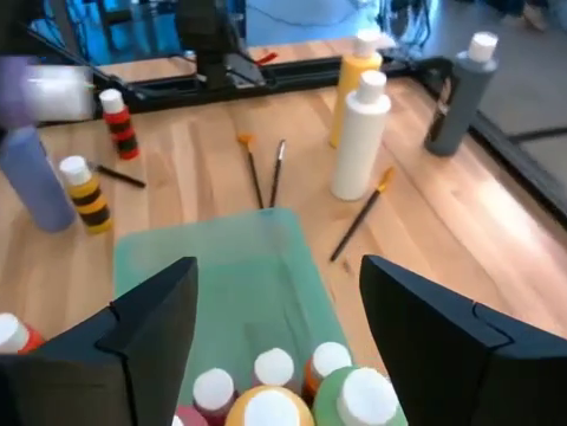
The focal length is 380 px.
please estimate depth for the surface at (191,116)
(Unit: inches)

about 24.7 inches

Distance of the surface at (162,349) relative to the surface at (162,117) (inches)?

about 23.9 inches

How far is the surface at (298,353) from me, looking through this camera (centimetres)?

about 37.2 centimetres

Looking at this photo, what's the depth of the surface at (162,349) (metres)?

about 0.072 metres

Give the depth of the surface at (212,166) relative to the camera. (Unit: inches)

about 21.5 inches

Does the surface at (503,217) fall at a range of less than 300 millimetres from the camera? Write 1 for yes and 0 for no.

0

